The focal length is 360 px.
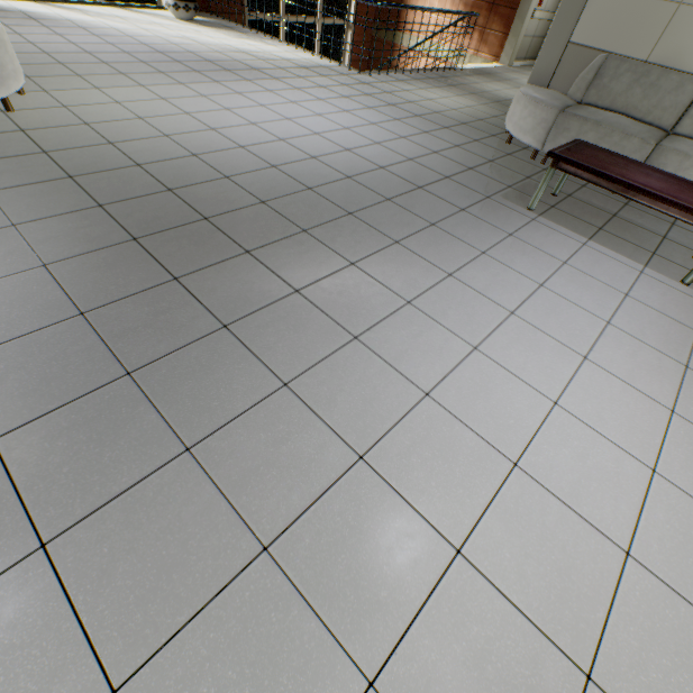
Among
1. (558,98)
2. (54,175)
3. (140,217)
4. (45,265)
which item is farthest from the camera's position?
(558,98)

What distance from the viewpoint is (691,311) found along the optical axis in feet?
8.84

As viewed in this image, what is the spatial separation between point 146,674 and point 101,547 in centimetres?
40

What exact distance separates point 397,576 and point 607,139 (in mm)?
4955

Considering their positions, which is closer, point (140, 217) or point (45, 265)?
point (45, 265)

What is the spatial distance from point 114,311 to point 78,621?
1.36 metres

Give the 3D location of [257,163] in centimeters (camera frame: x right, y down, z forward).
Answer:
(-82, -171, 336)

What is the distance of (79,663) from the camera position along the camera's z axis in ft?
3.33

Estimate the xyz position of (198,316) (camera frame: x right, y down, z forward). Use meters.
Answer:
(-0.80, -0.16, 1.96)

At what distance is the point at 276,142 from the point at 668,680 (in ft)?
14.8

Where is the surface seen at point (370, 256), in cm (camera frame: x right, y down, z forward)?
(17, -65, 258)

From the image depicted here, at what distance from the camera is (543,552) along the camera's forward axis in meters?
1.38

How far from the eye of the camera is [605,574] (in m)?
1.35

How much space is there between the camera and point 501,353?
2.09 m

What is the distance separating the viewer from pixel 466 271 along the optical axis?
2.63 meters

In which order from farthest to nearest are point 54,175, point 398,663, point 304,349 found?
point 54,175
point 304,349
point 398,663

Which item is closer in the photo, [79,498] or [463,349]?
[79,498]

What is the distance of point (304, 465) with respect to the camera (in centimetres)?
148

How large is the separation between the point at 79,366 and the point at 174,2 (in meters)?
9.11

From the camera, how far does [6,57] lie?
3.15 meters

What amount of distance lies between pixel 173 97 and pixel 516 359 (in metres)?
4.78

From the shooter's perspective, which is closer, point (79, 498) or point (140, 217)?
point (79, 498)

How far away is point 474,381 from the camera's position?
1.92m
